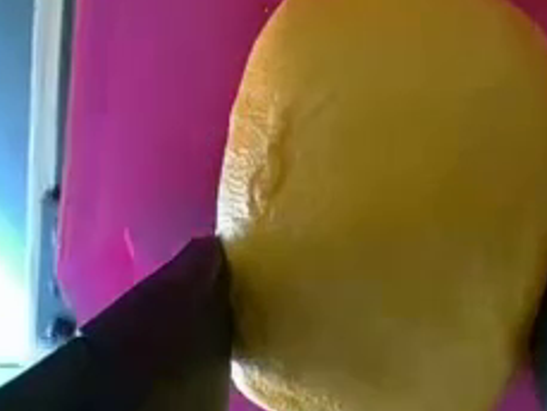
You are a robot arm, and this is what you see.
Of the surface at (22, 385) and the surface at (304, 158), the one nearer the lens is the surface at (22, 385).
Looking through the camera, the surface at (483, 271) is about 88 millimeters away.
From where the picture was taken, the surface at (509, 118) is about 83 millimeters away.
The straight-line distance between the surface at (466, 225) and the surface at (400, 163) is 10 millimeters.
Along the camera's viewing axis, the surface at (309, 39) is 87 millimeters out.
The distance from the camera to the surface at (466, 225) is 86 millimeters.
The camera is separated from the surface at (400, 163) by 85 millimeters.
